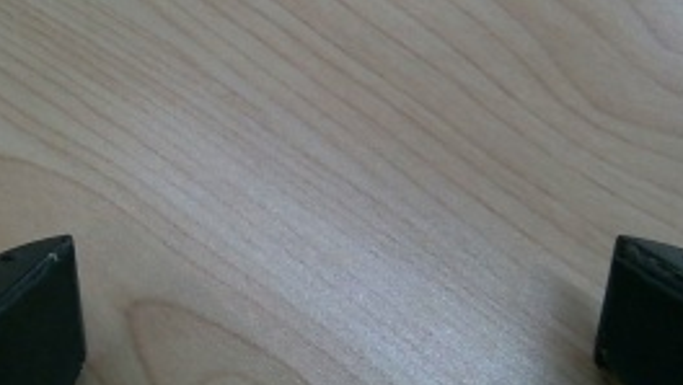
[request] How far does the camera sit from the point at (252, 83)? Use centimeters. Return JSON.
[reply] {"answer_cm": 13}
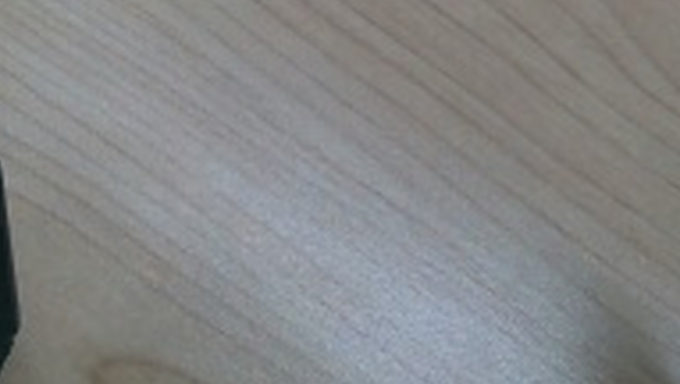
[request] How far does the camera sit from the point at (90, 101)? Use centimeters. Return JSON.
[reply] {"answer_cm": 13}
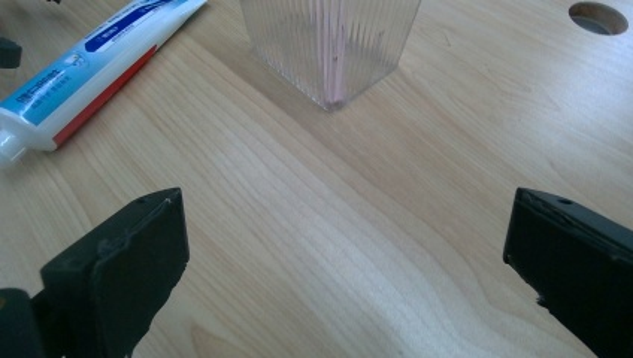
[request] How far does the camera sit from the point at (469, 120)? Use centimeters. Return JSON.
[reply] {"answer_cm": 24}
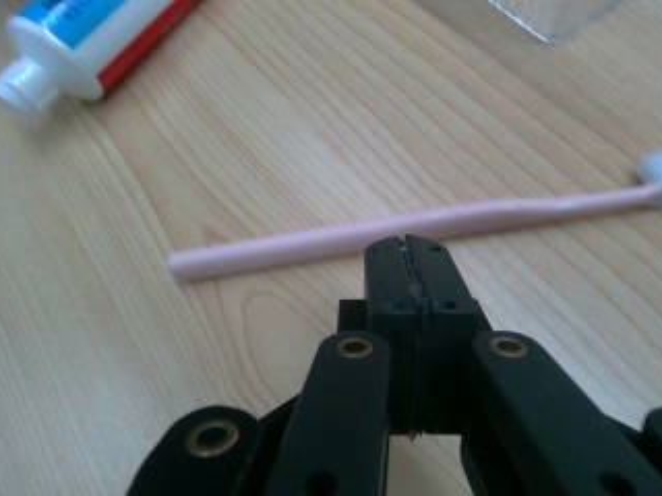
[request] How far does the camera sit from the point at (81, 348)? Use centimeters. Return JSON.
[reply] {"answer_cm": 16}
